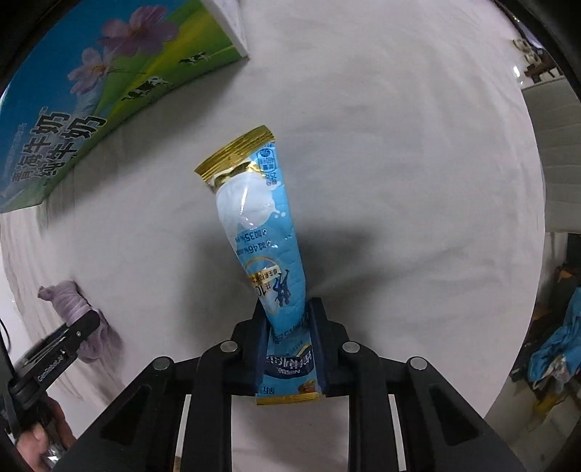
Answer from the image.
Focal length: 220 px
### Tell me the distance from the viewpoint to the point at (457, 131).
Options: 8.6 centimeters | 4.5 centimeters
8.6 centimeters

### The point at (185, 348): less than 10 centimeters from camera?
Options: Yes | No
No

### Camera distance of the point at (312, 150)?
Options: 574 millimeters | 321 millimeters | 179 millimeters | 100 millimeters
100 millimeters

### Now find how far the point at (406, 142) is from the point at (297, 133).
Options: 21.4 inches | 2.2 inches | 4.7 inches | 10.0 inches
2.2 inches

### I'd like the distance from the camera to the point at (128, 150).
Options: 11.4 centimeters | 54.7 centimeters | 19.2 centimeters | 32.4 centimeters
11.4 centimeters

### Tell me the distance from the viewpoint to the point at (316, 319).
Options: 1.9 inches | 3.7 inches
3.7 inches

